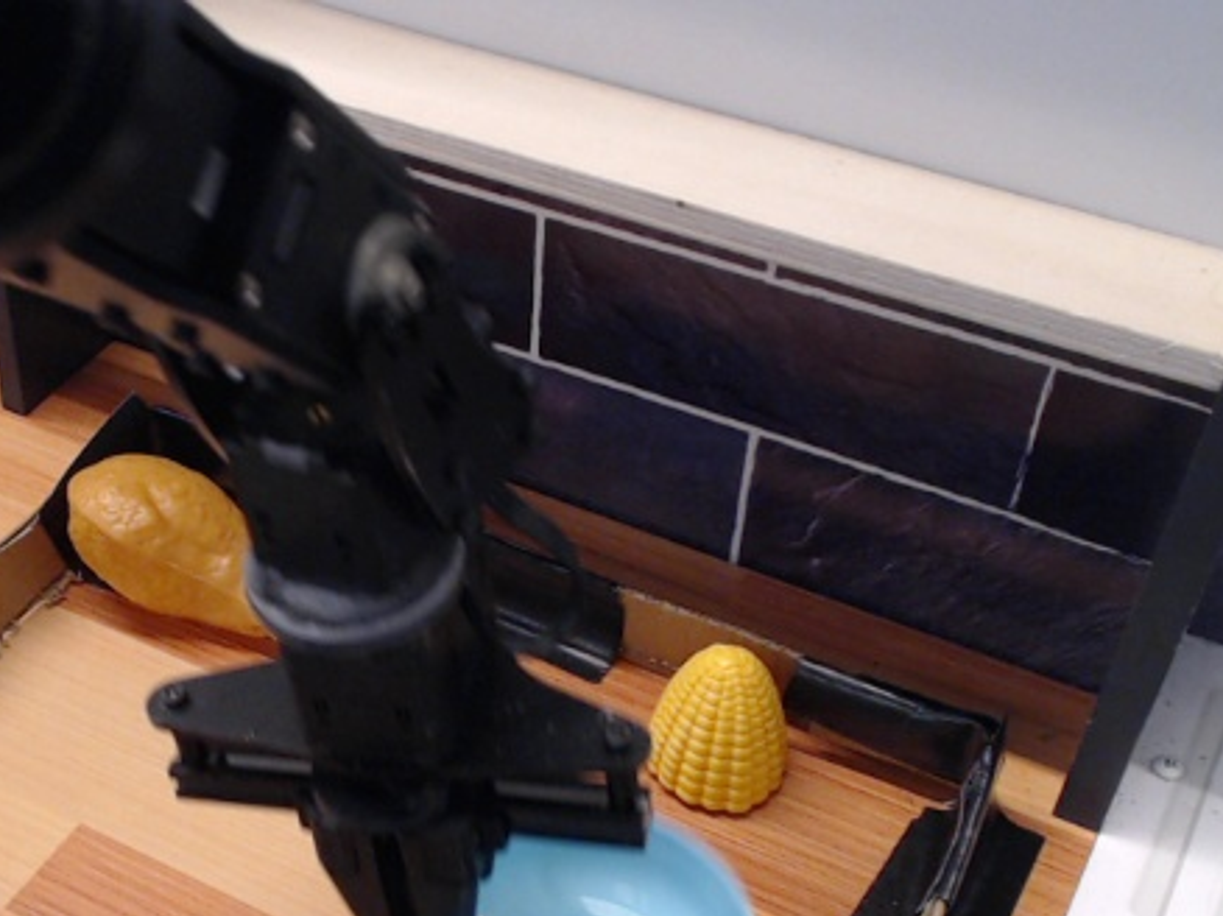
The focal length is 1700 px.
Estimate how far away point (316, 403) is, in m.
0.284
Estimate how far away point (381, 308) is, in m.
0.245
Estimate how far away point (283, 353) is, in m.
0.231
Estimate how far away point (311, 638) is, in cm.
29.5
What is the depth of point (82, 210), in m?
0.181
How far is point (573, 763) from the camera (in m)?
0.325
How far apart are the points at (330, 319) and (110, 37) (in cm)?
6.5
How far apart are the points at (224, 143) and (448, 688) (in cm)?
13.3
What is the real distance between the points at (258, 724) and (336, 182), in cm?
14.0
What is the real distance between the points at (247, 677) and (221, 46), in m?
0.163
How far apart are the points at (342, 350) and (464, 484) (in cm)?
5.0
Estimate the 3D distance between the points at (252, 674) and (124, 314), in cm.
13.5
